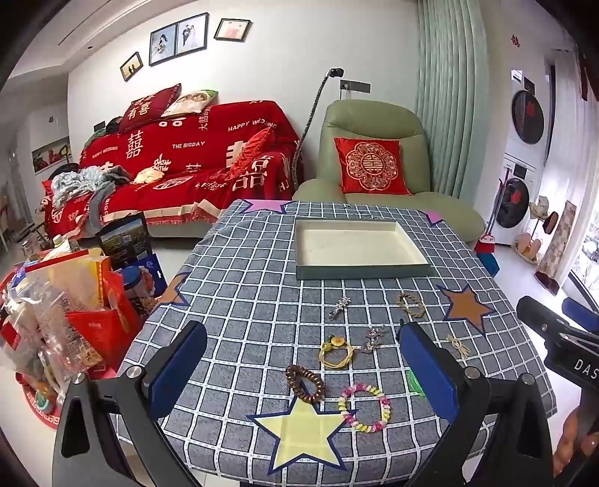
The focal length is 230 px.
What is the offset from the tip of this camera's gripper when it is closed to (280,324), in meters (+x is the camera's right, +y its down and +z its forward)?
(-0.032, 0.071, 0.216)

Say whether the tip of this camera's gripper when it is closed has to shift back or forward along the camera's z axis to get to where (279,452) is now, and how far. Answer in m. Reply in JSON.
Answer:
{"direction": "forward", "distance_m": 0.055}

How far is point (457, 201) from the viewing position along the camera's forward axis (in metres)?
1.004

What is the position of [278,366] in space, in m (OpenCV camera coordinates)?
(-0.032, 0.148, 0.286)

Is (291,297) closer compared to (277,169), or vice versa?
(291,297)

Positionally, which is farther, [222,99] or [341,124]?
[222,99]

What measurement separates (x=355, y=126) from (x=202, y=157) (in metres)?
1.131

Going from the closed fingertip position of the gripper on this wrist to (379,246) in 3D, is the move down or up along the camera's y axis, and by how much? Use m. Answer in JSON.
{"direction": "up", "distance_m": 0.059}

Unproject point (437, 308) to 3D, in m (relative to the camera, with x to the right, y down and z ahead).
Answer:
(0.250, 0.097, 0.368)

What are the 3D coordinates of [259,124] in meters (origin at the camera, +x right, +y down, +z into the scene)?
(-0.309, -0.958, 1.470)

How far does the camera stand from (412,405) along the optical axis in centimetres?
22.7

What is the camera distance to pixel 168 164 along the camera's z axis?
153.0 centimetres

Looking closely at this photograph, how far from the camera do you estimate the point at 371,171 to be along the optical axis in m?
1.172

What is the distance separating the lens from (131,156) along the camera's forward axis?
4.994 ft

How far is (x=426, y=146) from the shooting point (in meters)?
1.295

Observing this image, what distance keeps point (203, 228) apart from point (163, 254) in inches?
15.42

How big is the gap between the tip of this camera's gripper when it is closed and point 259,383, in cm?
19.2

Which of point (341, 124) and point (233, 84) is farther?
point (233, 84)

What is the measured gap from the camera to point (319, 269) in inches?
16.60

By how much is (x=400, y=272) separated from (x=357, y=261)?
96 millimetres

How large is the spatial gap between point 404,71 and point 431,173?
3.226ft

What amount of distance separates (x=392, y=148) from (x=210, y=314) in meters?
1.336

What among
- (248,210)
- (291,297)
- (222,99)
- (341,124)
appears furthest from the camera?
(222,99)

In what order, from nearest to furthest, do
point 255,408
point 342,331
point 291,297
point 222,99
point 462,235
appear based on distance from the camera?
point 255,408, point 342,331, point 291,297, point 462,235, point 222,99

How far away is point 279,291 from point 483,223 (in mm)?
1060

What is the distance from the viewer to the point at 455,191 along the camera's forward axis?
1154mm

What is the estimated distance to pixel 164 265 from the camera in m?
1.249
